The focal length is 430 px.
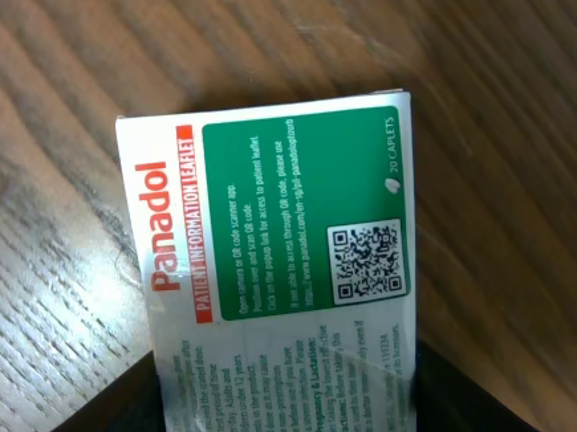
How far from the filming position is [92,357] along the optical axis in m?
0.10

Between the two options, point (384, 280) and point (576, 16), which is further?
point (576, 16)

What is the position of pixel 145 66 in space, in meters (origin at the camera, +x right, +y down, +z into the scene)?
(-0.032, -0.034, 0.096)

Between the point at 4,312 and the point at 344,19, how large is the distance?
0.346ft

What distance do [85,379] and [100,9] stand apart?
0.09m

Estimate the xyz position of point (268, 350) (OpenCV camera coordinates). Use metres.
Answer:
(-0.004, 0.024, 0.076)

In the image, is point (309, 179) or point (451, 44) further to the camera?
point (451, 44)

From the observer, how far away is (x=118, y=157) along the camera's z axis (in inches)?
3.88

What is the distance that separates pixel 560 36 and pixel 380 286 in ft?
0.25

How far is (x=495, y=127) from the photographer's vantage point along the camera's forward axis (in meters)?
0.10

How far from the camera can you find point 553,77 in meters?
0.10

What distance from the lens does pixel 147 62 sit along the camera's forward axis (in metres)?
0.10

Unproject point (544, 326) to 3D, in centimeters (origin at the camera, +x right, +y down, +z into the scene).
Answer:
(6.5, 2.8, 10.9)

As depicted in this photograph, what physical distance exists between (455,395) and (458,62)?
0.238 ft

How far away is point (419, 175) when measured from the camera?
102mm

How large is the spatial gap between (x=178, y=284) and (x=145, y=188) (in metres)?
0.02

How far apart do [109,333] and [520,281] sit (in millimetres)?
102

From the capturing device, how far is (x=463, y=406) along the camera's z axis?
0.07 m

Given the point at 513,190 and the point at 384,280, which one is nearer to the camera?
the point at 384,280

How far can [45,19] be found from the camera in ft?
0.31

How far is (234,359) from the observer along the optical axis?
0.08 m
